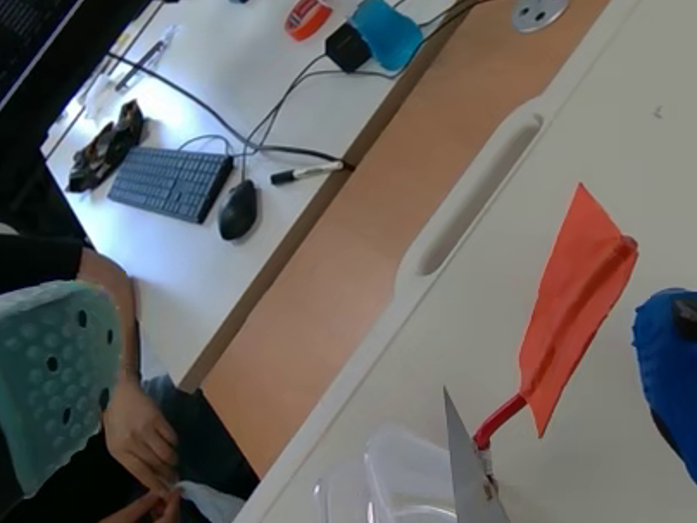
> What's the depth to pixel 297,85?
105.8 centimeters.
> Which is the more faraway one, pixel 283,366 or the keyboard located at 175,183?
The keyboard located at 175,183.
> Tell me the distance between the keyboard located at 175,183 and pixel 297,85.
27.5 centimeters.
